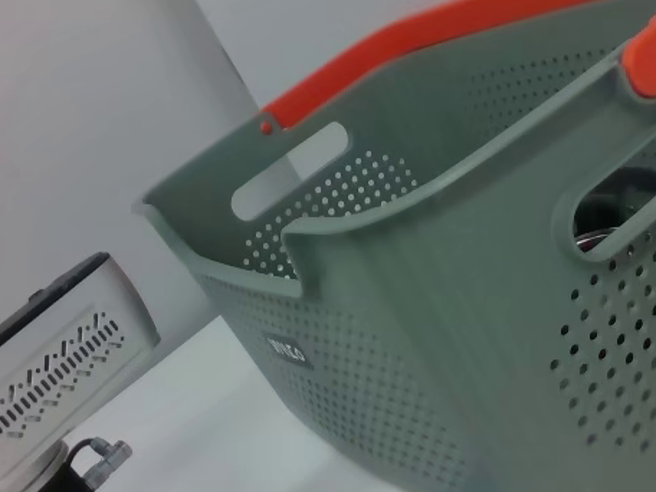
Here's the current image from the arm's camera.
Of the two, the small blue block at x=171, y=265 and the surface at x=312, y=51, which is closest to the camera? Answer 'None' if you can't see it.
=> None
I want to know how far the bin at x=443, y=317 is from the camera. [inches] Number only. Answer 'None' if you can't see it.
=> 13
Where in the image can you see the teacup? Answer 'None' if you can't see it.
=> None
